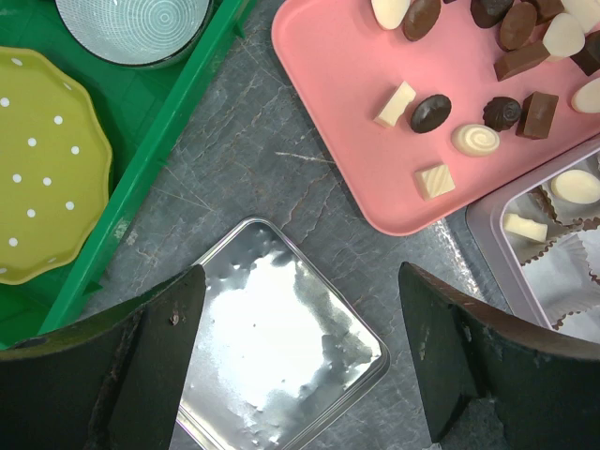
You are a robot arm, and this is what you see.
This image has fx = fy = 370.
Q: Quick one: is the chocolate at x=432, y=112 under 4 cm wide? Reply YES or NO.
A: YES.
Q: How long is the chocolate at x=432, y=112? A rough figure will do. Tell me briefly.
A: Best guess, 4 cm.
